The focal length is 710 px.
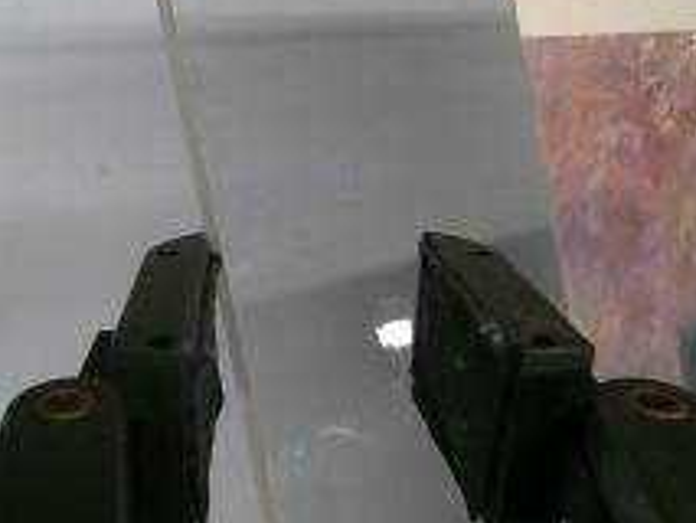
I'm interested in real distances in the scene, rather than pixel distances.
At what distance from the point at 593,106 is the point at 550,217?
2.6 centimetres

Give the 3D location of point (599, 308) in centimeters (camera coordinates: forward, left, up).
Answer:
(12.8, -4.3, -0.8)

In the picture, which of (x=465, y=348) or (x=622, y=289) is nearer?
(x=465, y=348)

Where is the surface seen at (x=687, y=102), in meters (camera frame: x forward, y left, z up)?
(0.158, -0.070, 0.033)

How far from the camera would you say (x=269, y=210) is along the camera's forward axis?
0.120 m

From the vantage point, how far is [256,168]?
12.0 centimetres

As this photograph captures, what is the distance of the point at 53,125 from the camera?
0.641 feet

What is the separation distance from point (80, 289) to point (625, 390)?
14.9 centimetres

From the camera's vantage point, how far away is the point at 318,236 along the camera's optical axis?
12.3cm

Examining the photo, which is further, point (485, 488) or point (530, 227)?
point (530, 227)

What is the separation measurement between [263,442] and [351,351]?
0.022 m

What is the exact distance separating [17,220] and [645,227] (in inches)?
5.91

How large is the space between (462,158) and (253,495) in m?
0.115

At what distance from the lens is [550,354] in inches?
3.05

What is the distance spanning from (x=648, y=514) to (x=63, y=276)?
161 mm

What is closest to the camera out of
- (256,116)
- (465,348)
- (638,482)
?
(638,482)

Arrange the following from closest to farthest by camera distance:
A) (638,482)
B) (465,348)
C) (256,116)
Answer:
(638,482), (465,348), (256,116)

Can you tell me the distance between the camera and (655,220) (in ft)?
0.469

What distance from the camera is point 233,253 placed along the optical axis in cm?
11.6

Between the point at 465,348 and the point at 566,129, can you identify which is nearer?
the point at 465,348

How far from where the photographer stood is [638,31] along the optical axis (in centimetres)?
14.9

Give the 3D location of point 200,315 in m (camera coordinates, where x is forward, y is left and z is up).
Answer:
(0.086, 0.018, -0.007)

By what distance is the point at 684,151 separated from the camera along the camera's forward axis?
0.506ft
